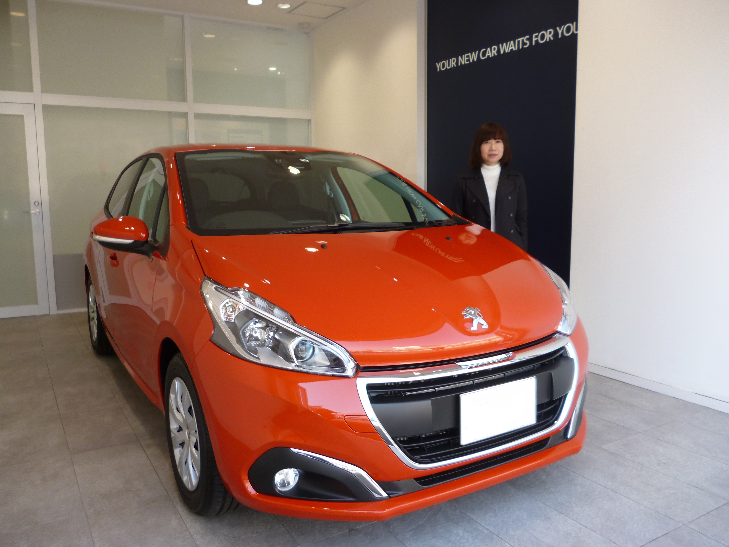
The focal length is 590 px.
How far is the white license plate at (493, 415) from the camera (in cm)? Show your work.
Edges: (459, 420), (536, 401)
Physical size ≈ 25.7 cm
Size in the image = √((536 − 459)² + (420 − 401)²) = 79 px
Depth = focal length × physical size / size in the image = 590 × 25.7 / 79 = 191.9 cm
